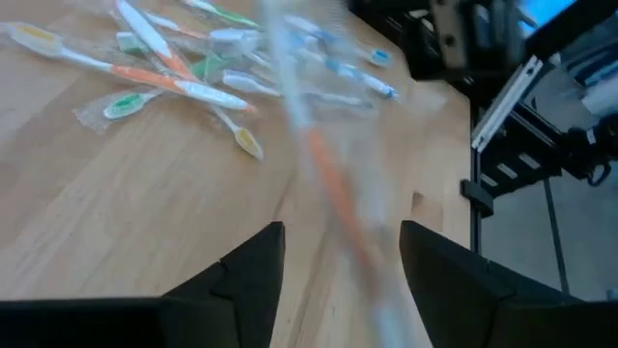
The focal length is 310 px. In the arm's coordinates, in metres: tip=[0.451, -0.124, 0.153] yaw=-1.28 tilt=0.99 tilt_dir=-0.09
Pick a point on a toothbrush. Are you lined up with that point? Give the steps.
Toothbrush: at (42, 42)
Going straight down, the gripper lands at: (223, 299)
Gap right in the image ≈ -0.169 m
Gap up in the image ≈ 0.175 m
Image right, in the arm's axes = (cos(yaw), sin(yaw)) = (cos(-1.28), sin(-1.28)) = (0.287, -0.958)
Image up, in the arm's axes = (-sin(yaw), cos(yaw)) = (0.958, 0.287)
Move = gap right × image right + gap up × image up = -0.169 × (0.287, -0.958) + 0.175 × (0.958, 0.287) = (0.119, 0.212) m
New position = tip + move = (0.451, -0.124) + (0.119, 0.212) = (0.570, 0.088) m
Length of the move = √(0.119² + 0.212²) = 0.243 m
Lined up (within 0.02 m)? 0.243 ≥ 0.02, so no
